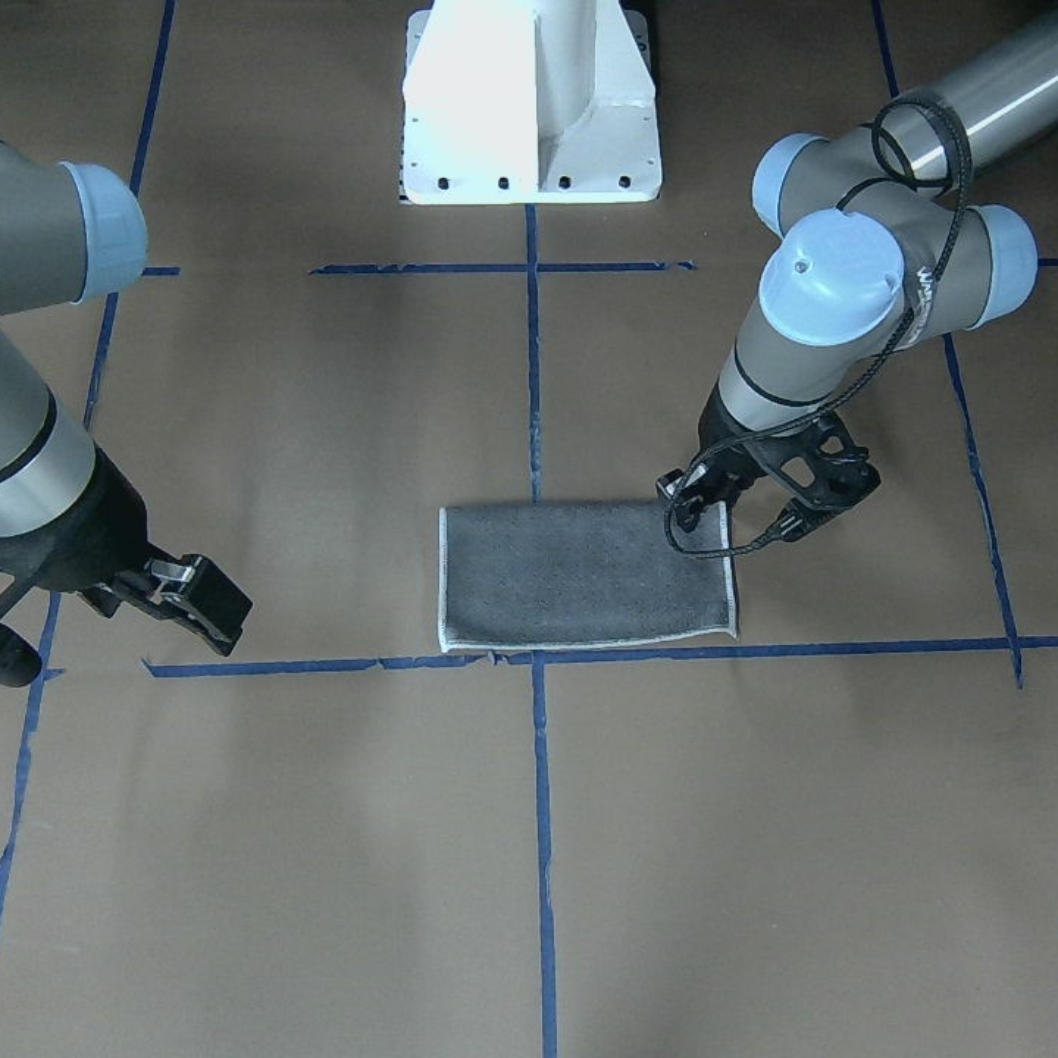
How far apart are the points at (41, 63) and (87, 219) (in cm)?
68.4
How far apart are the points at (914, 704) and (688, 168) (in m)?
0.592
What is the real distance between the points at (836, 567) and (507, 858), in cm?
36.7
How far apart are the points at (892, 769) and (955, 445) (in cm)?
31.1
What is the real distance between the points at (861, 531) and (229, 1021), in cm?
62.8
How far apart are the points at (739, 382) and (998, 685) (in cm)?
36.5
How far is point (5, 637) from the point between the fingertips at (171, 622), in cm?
17.6
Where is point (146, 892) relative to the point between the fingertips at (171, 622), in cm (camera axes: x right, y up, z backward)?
-5.4, -20.7, -8.2
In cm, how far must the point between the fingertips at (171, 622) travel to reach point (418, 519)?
25.4
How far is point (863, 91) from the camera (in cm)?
111.5
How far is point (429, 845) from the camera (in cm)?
77.3
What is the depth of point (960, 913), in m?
0.767
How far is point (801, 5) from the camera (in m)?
1.162
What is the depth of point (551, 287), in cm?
98.9
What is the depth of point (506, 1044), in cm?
71.9
